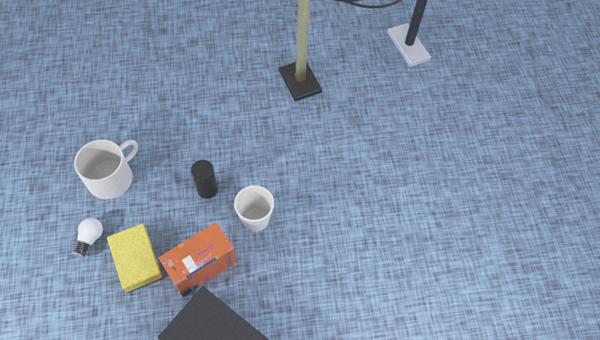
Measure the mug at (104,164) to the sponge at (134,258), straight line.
23.3 centimeters.
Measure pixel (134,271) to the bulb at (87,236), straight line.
11.5 centimeters.
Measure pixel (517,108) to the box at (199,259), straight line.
77.1 centimeters.
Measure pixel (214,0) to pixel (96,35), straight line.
29.3 centimeters.
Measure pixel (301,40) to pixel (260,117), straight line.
19.1 centimeters.
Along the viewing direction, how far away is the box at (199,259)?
94.7 centimeters.
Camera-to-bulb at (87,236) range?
100.4 centimeters.
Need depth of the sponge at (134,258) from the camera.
98.8 centimeters.
